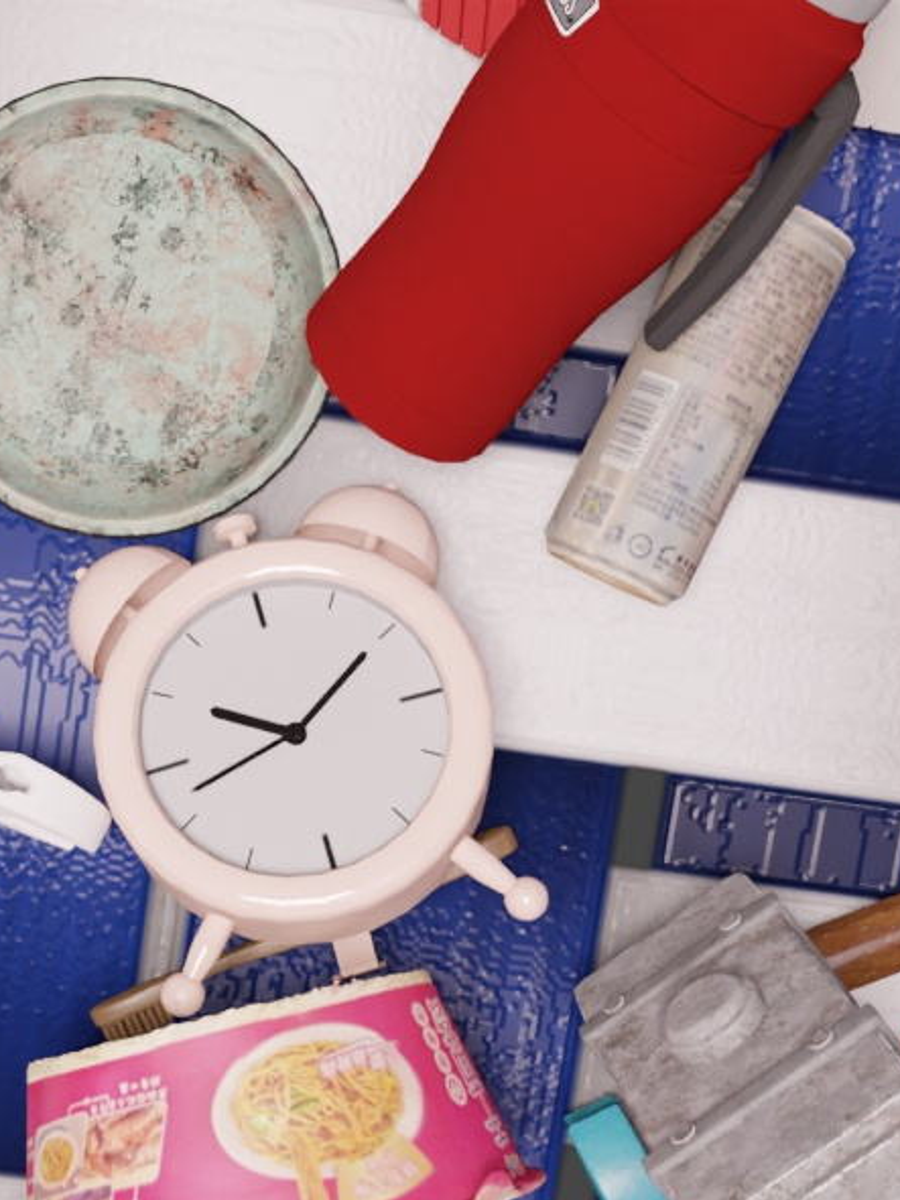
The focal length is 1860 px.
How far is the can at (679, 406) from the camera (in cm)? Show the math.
Edges: (798, 208), (610, 585)
Physical size ≈ 14.5 cm
Apparent size = √((798 − 610)² + (585 − 208)²) = 421 px
Depth = focal length × physical size ÷ apparent size = 1860 × 14.5 ÷ 421 = 64.1 cm
